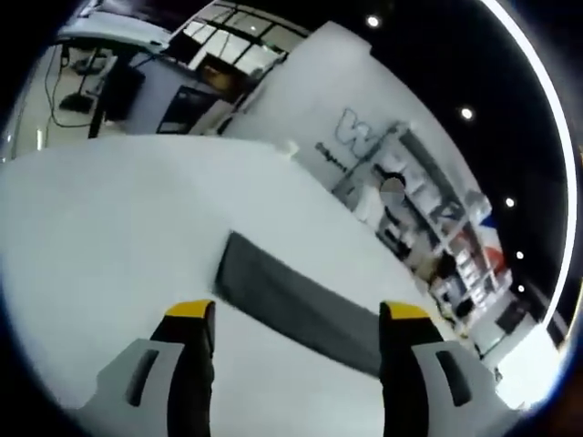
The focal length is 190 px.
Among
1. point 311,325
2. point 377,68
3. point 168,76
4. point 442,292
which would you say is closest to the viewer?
point 311,325

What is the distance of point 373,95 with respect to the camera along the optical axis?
2125mm

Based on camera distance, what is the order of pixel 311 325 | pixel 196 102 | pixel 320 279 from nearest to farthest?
1. pixel 311 325
2. pixel 320 279
3. pixel 196 102

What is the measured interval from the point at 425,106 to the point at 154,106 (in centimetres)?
350.2

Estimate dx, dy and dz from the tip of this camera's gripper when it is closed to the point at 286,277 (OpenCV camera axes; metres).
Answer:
(-0.009, 0.020, 0.100)

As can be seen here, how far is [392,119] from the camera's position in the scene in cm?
225.0

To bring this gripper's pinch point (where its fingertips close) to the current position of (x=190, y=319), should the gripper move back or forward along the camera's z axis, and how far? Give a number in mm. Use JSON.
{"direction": "back", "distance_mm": 48}

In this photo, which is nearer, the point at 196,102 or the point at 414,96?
the point at 196,102

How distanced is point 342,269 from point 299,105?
2.499 meters

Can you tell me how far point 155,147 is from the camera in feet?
0.709

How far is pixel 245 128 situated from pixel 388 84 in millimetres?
2144

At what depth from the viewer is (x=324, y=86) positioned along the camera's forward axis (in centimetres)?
214.0

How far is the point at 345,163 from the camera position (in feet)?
8.475

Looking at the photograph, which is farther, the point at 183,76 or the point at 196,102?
the point at 196,102

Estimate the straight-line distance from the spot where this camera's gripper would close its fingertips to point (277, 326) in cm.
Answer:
5.9

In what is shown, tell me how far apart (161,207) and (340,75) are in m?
2.787

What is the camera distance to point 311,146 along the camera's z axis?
2532 millimetres

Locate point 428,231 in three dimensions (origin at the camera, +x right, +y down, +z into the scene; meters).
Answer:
(2.186, 0.214, 2.653)

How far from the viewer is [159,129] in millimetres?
1466

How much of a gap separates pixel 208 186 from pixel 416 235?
3347mm

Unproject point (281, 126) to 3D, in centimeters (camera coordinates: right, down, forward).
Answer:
(-19.3, -125.4, 240.7)

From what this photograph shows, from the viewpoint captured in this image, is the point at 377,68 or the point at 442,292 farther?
the point at 442,292

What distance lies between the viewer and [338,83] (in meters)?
2.098

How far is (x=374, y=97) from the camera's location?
2.143 meters

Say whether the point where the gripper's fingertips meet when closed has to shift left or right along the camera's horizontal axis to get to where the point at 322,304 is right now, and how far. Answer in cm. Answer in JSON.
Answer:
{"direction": "right", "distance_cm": 3.7}

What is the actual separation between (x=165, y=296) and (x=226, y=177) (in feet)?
0.796

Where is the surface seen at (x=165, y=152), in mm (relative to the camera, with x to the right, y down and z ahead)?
(-196, -99, 229)
